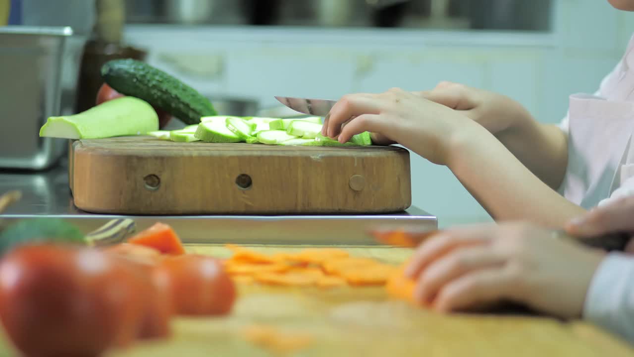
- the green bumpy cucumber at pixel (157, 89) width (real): 4.3cm
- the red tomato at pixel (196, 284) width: 5.7cm
